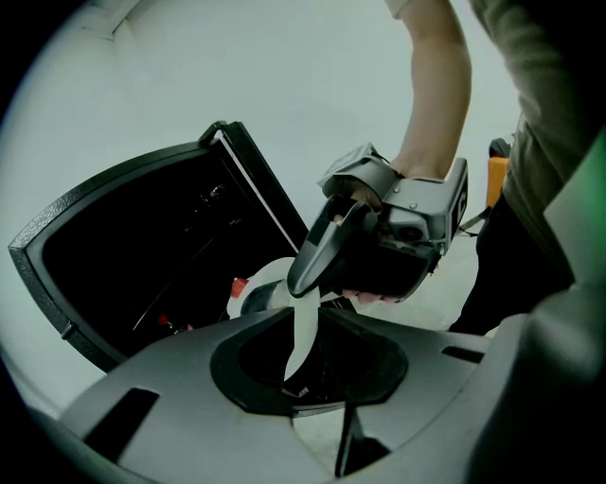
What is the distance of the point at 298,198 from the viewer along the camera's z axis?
337 mm

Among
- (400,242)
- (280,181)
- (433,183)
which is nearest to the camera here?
(433,183)

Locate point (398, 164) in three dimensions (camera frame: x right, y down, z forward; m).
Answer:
(0.088, -0.072, 0.114)

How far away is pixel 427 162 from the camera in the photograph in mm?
98

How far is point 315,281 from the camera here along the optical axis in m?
0.117

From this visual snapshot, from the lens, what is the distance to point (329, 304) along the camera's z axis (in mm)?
503

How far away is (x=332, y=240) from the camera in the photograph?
114 millimetres

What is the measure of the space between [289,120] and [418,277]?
21.96 inches

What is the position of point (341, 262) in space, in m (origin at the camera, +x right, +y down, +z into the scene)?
(0.033, 0.021, 0.130)

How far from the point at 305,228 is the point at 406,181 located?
26.9cm

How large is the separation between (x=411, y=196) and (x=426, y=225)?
2.3cm

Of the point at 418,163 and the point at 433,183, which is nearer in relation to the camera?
the point at 433,183

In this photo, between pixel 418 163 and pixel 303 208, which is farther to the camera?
pixel 303 208

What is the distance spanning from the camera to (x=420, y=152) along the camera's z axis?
10.2cm

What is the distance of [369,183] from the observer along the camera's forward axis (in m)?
0.100

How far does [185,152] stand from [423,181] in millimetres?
316

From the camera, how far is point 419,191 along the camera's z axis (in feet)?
0.270

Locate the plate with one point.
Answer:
(301,325)
